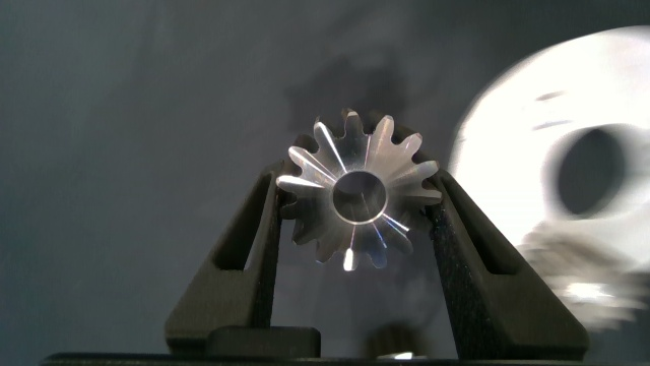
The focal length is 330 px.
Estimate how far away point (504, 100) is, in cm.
16.6
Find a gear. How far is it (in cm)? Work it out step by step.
Pixel: (371, 197)
Opposite edges: (294, 210), (437, 168)
Span in the image = √((437 - 294)² + (210 - 168)²) = 149 px
True span ≈ 4.6 cm
Depth = focal length × true span / span in the image = 330 × 4.6 / 149 = 10.2 cm
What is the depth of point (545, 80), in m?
0.163
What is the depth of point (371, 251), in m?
0.105
